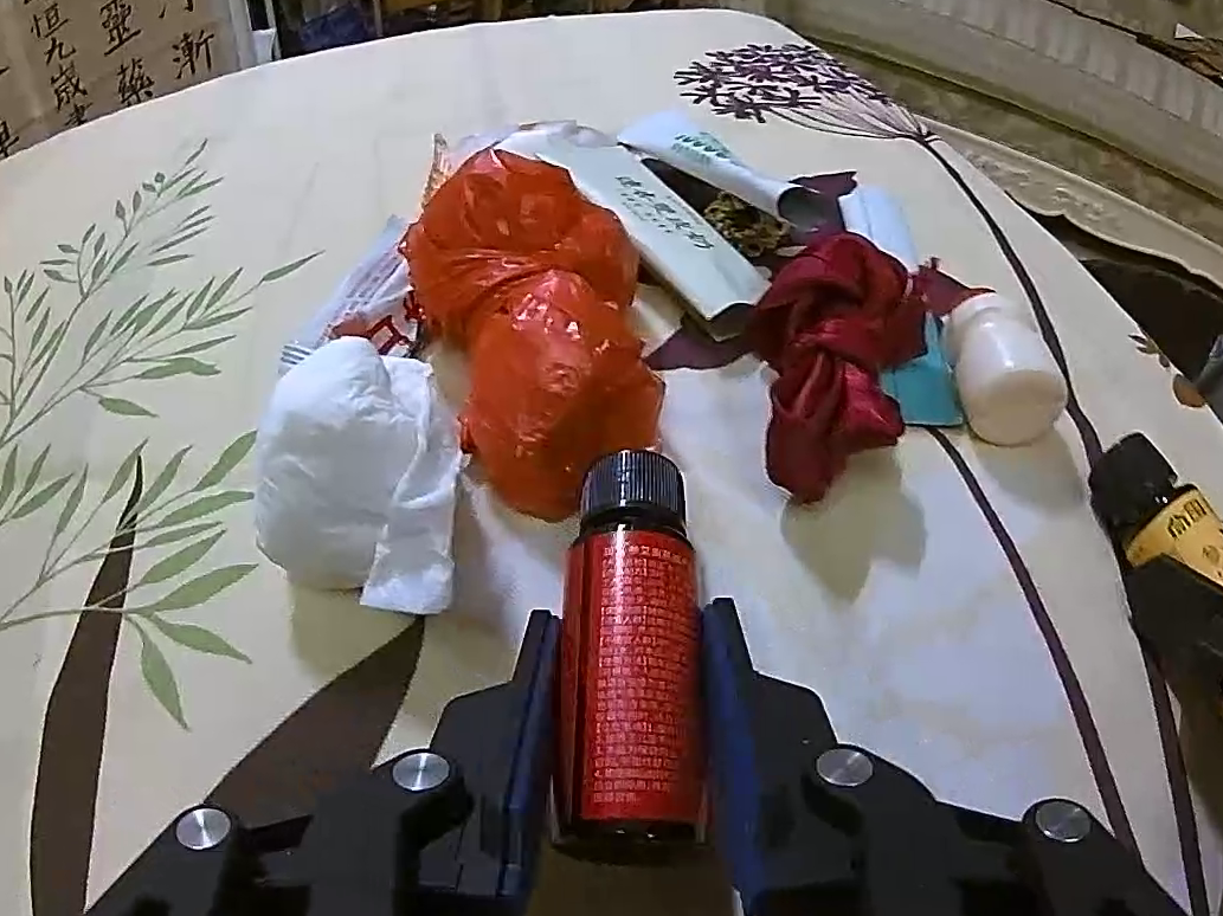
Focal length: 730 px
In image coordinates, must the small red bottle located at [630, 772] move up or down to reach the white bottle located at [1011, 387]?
up

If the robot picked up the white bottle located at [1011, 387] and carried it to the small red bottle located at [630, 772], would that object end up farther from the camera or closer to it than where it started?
closer

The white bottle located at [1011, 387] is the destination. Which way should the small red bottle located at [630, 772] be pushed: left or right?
right

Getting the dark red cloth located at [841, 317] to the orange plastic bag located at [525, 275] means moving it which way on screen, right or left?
left

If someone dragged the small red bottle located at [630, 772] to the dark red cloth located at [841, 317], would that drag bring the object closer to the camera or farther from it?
farther

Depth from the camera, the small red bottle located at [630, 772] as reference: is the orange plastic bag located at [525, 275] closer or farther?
farther

